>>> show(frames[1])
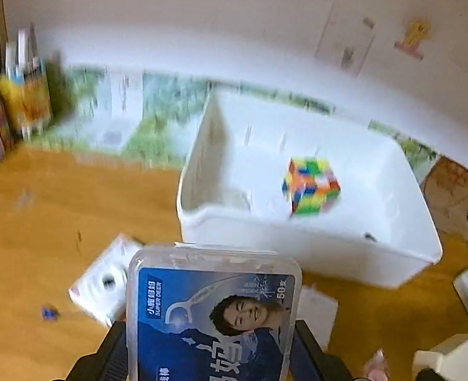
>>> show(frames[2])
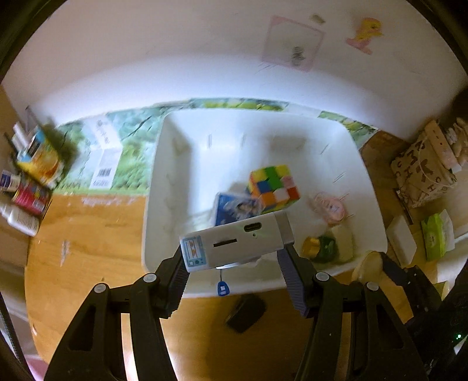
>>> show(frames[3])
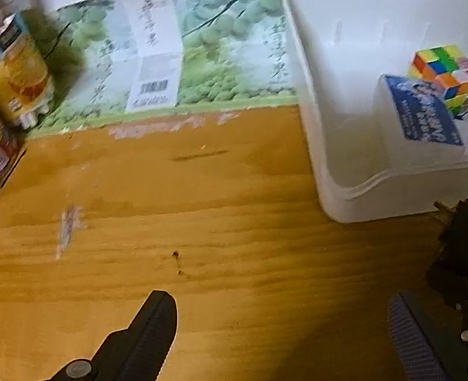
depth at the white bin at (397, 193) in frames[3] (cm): 22.1
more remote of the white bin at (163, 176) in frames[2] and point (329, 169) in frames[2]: point (329, 169) in frames[2]
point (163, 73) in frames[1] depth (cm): 44.5
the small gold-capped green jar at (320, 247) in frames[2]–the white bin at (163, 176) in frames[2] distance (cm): 23.7
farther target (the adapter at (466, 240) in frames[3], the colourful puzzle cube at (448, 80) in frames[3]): colourful puzzle cube
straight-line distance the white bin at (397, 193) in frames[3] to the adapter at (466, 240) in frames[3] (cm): 6.2
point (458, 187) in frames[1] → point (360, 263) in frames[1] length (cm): 37.1
